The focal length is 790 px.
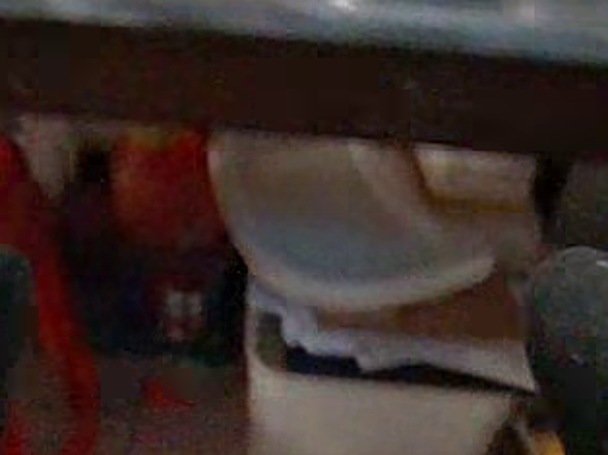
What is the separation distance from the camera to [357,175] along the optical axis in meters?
1.003

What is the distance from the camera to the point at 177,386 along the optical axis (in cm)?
108.3

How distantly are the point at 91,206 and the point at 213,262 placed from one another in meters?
0.181

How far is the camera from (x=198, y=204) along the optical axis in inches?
38.42

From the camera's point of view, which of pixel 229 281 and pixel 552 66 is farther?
pixel 229 281

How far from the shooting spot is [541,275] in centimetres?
10.5

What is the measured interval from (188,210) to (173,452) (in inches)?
12.28

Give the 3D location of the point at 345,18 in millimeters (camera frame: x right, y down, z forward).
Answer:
(21, -109, 418)

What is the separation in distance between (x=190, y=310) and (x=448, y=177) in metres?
0.363

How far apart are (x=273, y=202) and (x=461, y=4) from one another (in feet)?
1.661

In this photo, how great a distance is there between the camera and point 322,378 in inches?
32.90

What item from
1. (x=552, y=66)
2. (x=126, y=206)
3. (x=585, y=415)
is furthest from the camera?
(x=126, y=206)

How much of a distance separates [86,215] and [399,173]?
1.324 feet

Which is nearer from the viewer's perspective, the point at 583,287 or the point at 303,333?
the point at 583,287

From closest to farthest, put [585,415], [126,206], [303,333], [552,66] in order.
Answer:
[585,415], [552,66], [303,333], [126,206]

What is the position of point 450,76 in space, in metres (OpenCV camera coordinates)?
(0.077, -0.081, 0.432)

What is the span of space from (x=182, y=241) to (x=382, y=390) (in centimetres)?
29.9

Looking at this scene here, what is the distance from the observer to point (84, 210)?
100.1 centimetres

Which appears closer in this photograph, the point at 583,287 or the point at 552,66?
the point at 583,287

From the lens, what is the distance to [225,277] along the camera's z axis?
987 millimetres

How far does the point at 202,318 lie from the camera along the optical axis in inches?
39.95

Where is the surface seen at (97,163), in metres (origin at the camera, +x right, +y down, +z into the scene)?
(-0.276, -0.085, 1.034)

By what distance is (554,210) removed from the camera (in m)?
1.136
